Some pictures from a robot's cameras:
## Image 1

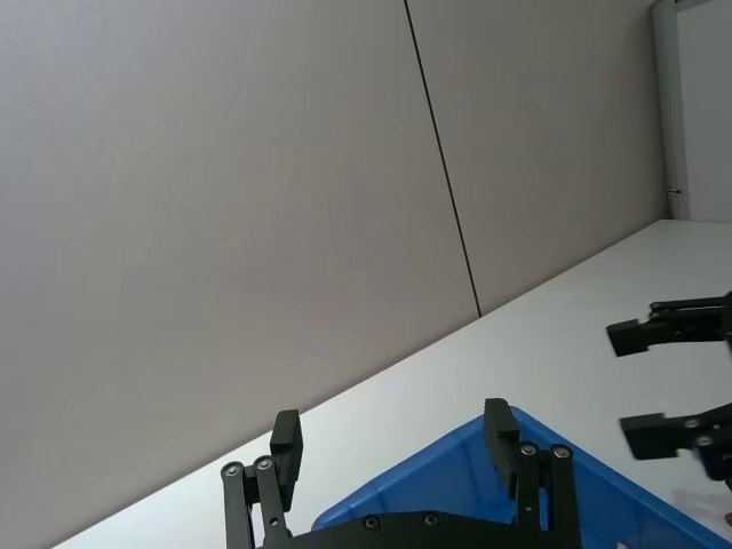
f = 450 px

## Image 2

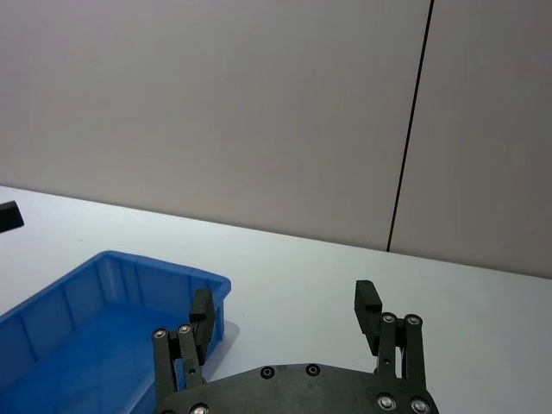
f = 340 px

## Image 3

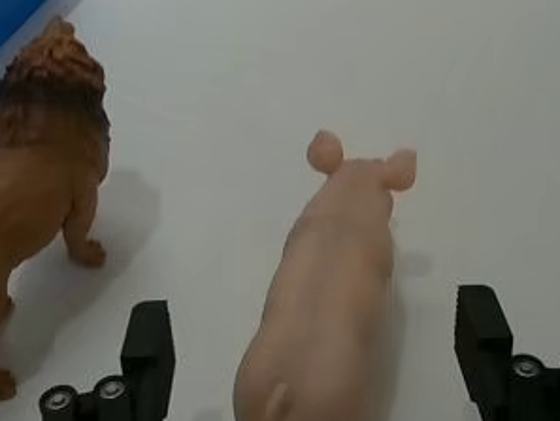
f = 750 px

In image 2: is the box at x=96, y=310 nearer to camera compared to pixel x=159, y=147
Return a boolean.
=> True
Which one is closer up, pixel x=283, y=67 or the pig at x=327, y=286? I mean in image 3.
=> The pig at x=327, y=286.
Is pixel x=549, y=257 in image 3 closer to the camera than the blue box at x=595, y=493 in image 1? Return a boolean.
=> True
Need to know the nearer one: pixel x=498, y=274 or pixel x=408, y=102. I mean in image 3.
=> Pixel x=498, y=274.
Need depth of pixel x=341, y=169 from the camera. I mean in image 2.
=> 54.4 cm.
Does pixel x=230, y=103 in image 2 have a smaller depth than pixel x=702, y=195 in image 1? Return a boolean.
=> True
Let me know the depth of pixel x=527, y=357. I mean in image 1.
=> 52.8 cm.
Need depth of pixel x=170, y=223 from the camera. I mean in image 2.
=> 63.3 cm.
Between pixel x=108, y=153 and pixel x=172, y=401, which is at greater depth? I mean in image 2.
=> Pixel x=108, y=153.
